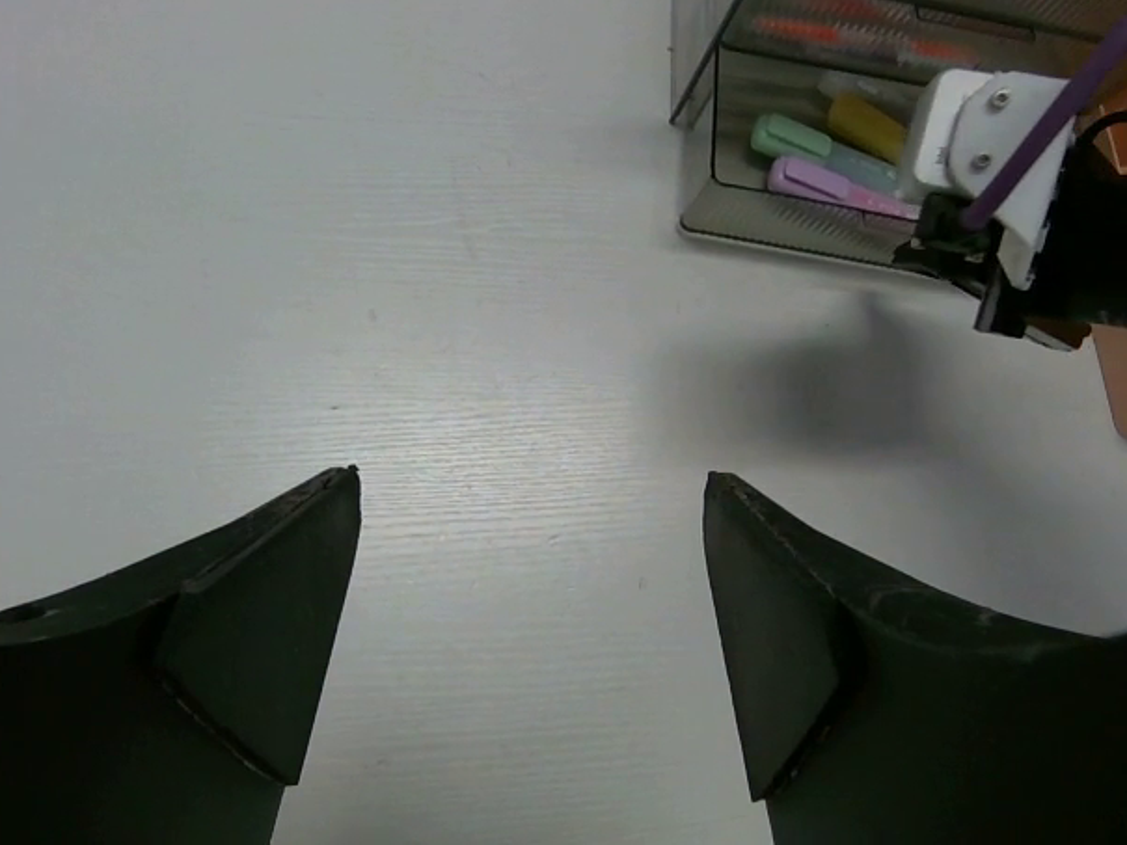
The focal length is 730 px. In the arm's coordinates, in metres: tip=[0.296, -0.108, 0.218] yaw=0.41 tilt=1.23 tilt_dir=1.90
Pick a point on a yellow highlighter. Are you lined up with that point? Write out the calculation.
Yellow highlighter: at (855, 120)
Spot straight below the gripper: (443, 584)
Error right in the picture ≈ 0.230 m
Error up in the picture ≈ 0.278 m
Picture right, in the arm's axes = (cos(yaw), sin(yaw)) = (cos(0.41), sin(0.41)) = (0.917, 0.399)
Picture up, in the arm's axes = (-sin(yaw), cos(yaw)) = (-0.399, 0.917)
Move = error right · picture right + error up · picture up = 0.230 · (0.917, 0.399) + 0.278 · (-0.399, 0.917) = (0.100, 0.347) m
Target = tip + move = (0.296, -0.108) + (0.100, 0.347) = (0.396, 0.239) m
Length of the move = √(0.100² + 0.347²) = 0.361 m
Lined up (within 0.02 m)? 0.361 ≥ 0.02, so no
